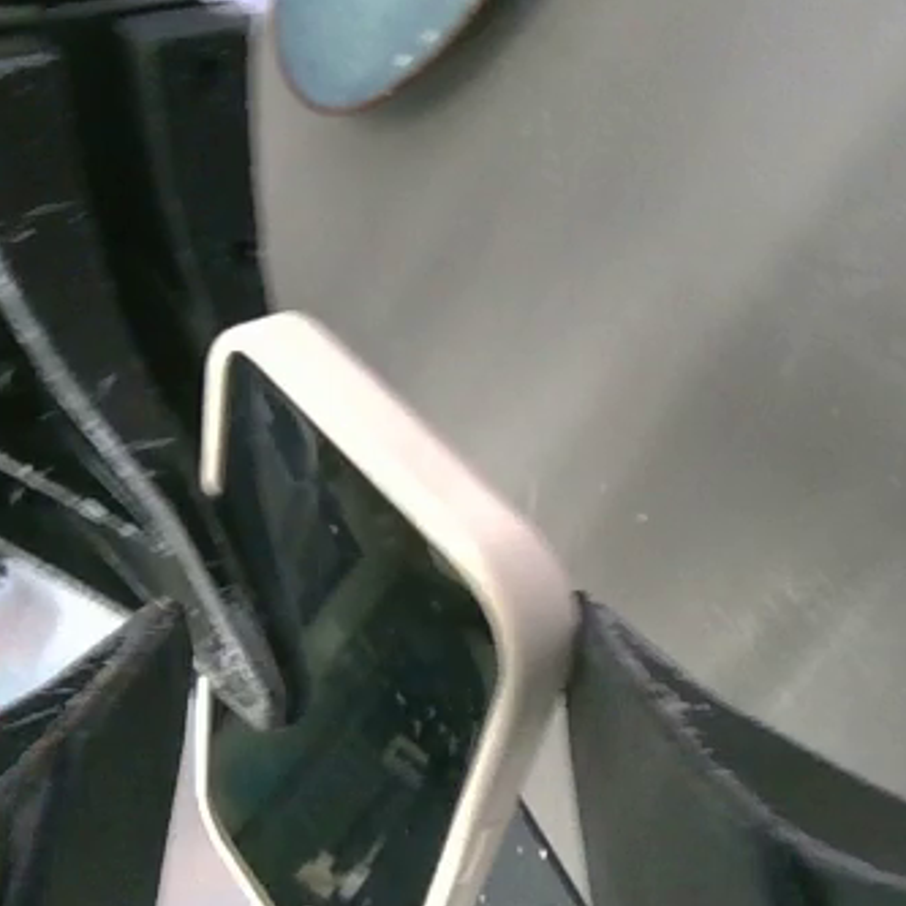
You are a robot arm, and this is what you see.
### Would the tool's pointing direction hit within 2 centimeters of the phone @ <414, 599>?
yes

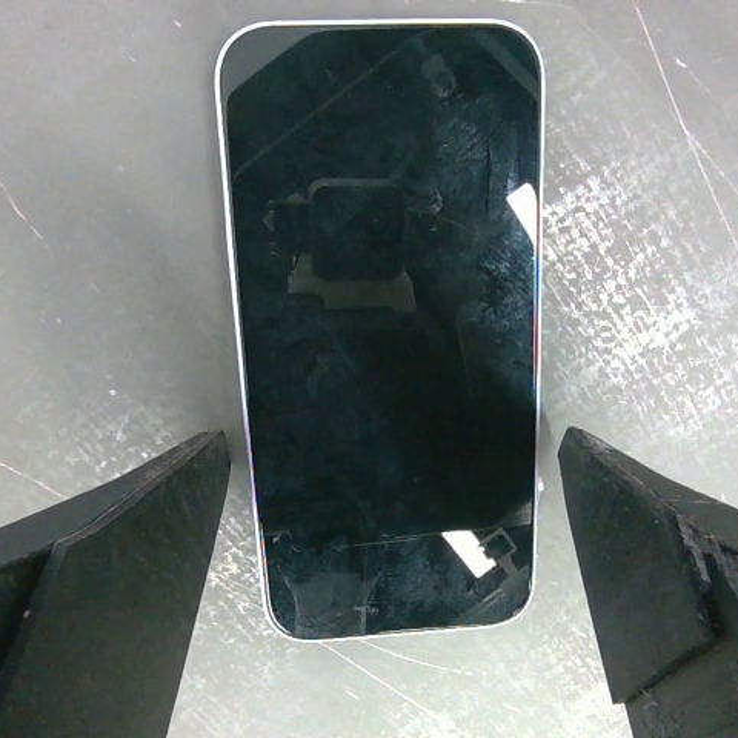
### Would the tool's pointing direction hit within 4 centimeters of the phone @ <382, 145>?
no

